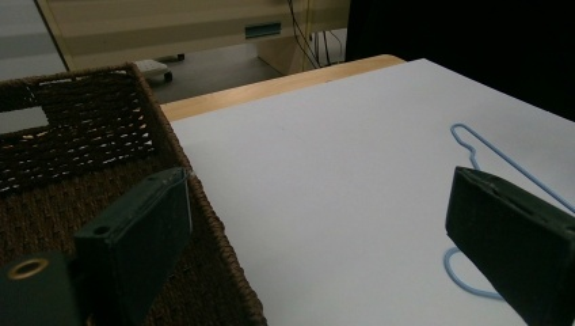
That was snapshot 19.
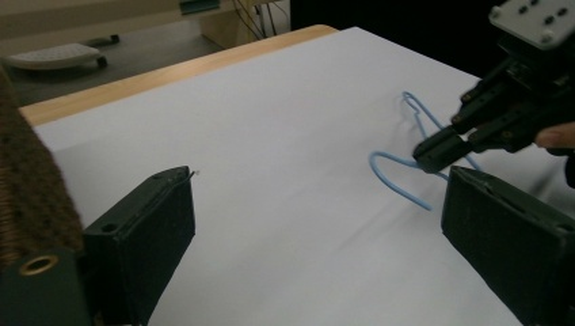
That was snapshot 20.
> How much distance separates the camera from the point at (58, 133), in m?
0.358
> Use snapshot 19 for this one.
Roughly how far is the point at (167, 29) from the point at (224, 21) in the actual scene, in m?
0.266
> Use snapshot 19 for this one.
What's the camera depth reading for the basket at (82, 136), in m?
0.321
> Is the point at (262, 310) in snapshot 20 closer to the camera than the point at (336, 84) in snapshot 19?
Yes.
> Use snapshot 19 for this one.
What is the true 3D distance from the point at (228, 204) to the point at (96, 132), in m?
0.168
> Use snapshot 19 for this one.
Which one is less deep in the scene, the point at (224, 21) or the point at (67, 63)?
point at (67, 63)
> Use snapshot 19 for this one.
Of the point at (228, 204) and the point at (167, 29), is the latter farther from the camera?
Yes.
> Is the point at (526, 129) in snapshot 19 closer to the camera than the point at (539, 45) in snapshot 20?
No.
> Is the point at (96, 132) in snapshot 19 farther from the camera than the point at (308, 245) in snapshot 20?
Yes.
